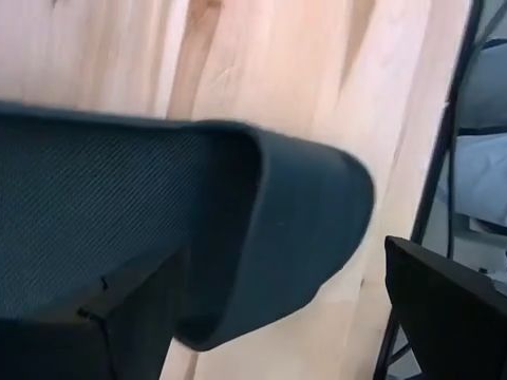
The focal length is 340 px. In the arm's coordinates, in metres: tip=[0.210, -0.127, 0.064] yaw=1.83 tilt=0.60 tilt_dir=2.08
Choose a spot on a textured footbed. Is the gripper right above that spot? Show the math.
Textured footbed: at (37, 211)
Where the gripper would land: (213, 213)
Error right in the picture ≈ -0.067 m
Error up in the picture ≈ 0.009 m
Picture right, in the arm's axes = (cos(yaw), sin(yaw)) = (cos(1.83), sin(1.83)) = (-0.256, 0.967)
Picture up, in the arm's axes = (-sin(yaw), cos(yaw)) = (-0.967, -0.256)
Move = error right × picture right + error up × picture up = -0.067 × (-0.256, 0.967) + 0.009 × (-0.967, -0.256) = (0.008, -0.067) m
New position = tip + move = (0.210, -0.127) + (0.008, -0.067) = (0.218, -0.194) m
Length of the move = √(0.008² + (-0.067)²) = 0.067 m
Lined up (within 0.02 m)? 0.067 ≥ 0.02, so no
